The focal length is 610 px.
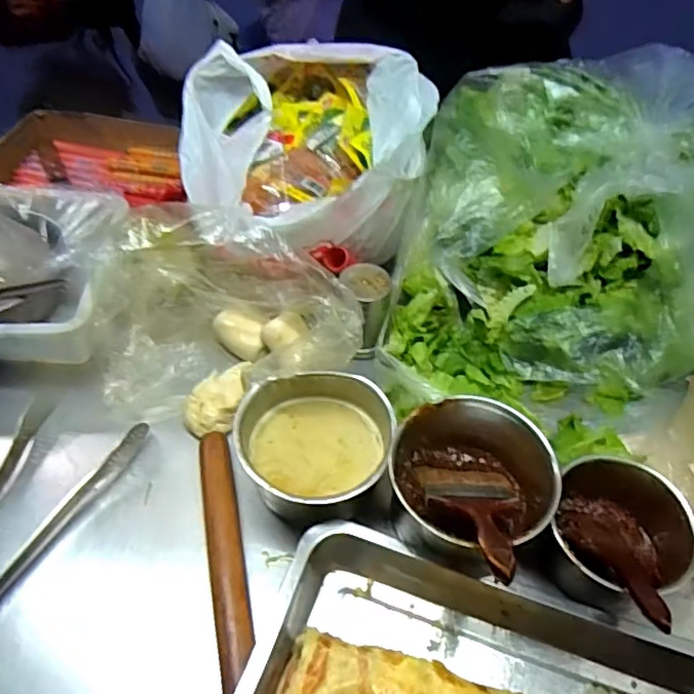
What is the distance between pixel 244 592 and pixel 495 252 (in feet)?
1.620

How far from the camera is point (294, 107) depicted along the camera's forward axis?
0.855 metres

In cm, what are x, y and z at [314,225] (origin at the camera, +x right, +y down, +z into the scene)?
(-3.7, -14.0, 69.6)

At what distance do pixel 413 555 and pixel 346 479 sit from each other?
96 mm

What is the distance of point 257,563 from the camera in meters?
0.595

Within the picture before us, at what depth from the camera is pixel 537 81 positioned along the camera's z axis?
2.581 feet

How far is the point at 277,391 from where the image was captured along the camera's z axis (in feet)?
2.098

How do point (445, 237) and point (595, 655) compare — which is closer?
point (595, 655)

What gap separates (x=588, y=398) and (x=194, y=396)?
465mm

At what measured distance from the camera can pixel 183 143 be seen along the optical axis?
792 millimetres

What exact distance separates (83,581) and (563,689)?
436 mm

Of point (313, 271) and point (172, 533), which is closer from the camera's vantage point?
point (172, 533)

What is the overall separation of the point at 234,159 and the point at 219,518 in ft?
1.448

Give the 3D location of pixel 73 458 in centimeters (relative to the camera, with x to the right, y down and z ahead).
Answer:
(-30.5, 12.4, 67.7)

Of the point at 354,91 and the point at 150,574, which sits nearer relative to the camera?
the point at 150,574

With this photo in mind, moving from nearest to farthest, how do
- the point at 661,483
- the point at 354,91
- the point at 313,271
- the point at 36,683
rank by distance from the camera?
1. the point at 36,683
2. the point at 661,483
3. the point at 313,271
4. the point at 354,91

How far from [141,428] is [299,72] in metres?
0.554

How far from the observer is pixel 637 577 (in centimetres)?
50.7

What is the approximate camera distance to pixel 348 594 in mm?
570

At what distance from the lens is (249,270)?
0.718 metres

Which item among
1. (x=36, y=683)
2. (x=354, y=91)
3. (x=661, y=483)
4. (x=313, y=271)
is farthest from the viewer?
(x=354, y=91)

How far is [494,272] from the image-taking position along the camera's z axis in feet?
2.522

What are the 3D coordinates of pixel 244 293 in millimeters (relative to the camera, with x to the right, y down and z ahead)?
(-120, -63, 710)
